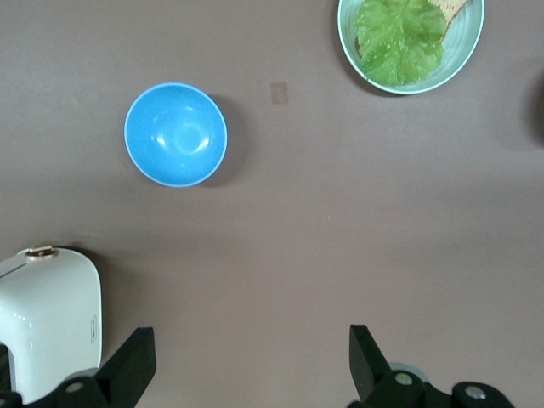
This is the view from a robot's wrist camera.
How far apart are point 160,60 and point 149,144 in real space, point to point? 4.7 in
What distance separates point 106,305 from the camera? 21.1 in
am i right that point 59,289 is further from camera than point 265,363 no
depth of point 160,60 18.3 in
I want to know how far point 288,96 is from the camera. 18.8 in
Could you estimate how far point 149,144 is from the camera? 18.1 in
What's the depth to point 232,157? 19.5 in
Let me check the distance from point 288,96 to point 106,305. 17.4 in
